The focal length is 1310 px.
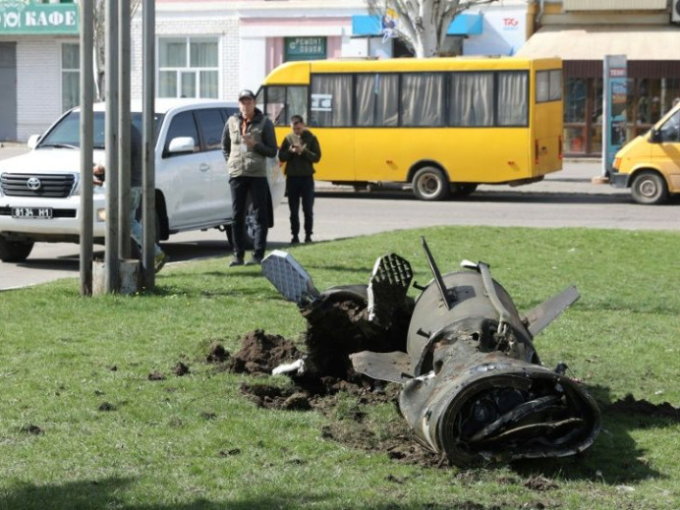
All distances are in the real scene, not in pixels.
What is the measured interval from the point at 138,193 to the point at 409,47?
86.5ft

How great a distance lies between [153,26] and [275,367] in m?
4.57

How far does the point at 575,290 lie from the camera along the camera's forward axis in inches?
309

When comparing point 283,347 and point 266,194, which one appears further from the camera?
point 266,194

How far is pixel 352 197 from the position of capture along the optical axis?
1123 inches

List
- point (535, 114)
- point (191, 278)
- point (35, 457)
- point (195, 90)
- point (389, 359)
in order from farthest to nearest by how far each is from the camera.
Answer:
point (195, 90) > point (535, 114) > point (191, 278) > point (389, 359) > point (35, 457)

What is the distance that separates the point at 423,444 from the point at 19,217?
383 inches

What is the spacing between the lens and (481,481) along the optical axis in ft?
19.3

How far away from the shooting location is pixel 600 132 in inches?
1501

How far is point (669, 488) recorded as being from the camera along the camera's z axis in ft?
19.3

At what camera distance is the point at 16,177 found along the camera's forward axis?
15.3 m

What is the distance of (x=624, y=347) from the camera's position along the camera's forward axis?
30.6 ft

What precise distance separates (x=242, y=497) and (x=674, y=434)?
250 centimetres

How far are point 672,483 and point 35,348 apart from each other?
478 centimetres

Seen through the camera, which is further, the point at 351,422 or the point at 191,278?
the point at 191,278

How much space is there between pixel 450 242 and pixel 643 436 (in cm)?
940

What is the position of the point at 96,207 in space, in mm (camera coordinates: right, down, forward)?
(-2733, -530, 14746)

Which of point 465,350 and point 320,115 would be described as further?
point 320,115

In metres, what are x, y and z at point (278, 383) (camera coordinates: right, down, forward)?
(-0.37, 0.78, 7.99)

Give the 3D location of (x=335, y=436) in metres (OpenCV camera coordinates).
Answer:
(-0.02, 0.93, 6.73)

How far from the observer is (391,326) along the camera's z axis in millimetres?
8062

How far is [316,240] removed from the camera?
18.0 m

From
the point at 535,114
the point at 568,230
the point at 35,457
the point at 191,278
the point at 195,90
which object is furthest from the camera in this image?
the point at 195,90
